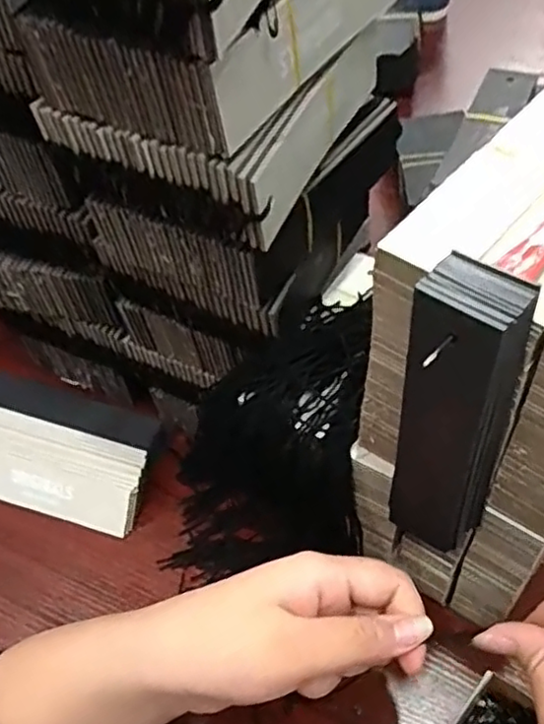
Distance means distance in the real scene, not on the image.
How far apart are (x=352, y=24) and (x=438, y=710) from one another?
32.9 centimetres

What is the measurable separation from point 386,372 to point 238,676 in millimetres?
139

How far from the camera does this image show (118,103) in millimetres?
305

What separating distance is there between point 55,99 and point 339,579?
8.98 inches

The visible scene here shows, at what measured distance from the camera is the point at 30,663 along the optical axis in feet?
0.895

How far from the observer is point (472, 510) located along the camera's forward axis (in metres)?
0.277

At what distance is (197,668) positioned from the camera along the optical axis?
24.3 cm

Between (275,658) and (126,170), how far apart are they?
0.215 meters

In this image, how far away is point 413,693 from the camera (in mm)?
325

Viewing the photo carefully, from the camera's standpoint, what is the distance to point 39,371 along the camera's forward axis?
521 mm

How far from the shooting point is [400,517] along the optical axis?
0.941 ft

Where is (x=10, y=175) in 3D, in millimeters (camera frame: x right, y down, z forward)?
(-134, -87, 407)

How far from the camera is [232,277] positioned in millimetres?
336

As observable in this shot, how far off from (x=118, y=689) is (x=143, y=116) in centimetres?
22.6

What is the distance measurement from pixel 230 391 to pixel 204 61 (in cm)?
14.5

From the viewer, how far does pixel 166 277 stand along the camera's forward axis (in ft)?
1.193

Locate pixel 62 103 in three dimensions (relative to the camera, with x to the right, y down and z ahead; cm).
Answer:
(-8.2, -9.6, 32.2)

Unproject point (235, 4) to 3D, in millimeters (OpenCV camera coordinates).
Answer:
(-9, -108, 259)
